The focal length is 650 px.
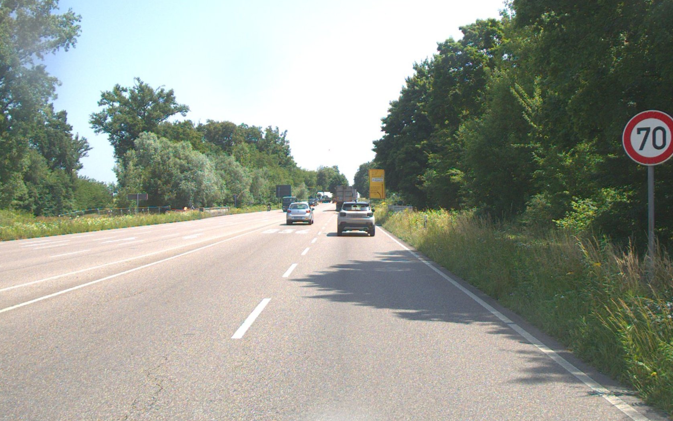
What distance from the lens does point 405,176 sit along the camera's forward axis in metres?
79.0

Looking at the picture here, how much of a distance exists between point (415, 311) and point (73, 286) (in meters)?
6.78

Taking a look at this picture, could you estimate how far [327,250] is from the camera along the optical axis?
22.1 m

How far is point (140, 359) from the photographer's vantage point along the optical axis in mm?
6567

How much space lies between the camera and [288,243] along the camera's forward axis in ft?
84.8

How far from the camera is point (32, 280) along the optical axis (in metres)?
14.1

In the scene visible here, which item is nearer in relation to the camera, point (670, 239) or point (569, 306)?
point (569, 306)

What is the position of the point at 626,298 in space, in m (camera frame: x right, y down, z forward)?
(2.81, 0.81, 6.16)

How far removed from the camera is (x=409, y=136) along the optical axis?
78.5 meters

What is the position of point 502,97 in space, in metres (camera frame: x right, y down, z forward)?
(9.65, -6.25, 37.17)

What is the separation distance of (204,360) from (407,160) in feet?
237

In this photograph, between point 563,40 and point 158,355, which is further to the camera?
point 563,40

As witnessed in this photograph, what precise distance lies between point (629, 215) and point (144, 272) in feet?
50.1

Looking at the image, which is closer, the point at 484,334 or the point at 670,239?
the point at 484,334

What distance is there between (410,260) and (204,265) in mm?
5617

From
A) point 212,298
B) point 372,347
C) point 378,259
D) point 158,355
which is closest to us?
point 158,355

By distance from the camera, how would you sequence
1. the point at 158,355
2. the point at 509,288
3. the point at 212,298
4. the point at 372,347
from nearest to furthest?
the point at 158,355
the point at 372,347
the point at 509,288
the point at 212,298

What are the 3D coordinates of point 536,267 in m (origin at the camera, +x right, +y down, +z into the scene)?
(3.04, 0.83, 9.75)

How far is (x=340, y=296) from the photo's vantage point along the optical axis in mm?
10862

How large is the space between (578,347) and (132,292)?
7.71 meters

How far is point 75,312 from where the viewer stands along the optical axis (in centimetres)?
948

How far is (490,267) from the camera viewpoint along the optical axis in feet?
40.8

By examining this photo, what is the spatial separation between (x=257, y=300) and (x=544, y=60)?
7031 millimetres
